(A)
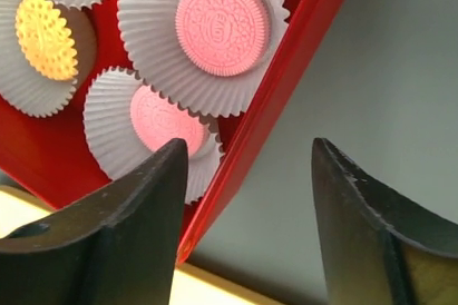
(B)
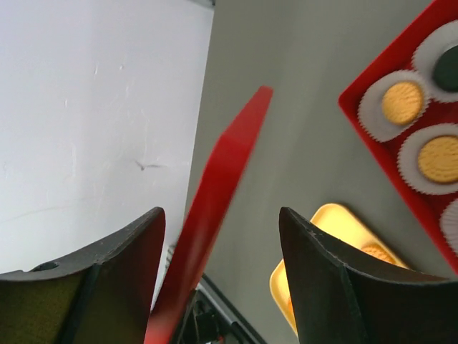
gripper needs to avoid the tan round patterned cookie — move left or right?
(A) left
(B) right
(A) left
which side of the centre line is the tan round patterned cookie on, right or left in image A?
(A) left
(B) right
(A) left
